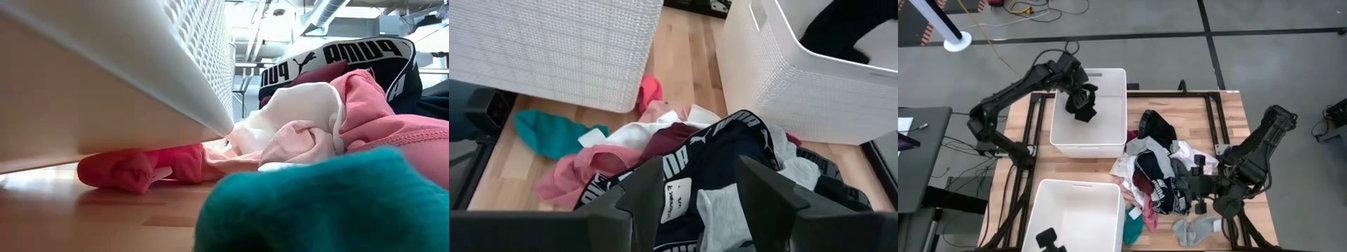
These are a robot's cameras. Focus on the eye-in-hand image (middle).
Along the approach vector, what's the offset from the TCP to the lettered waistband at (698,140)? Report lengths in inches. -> It's 5.3 in.
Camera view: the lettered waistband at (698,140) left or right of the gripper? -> Right.
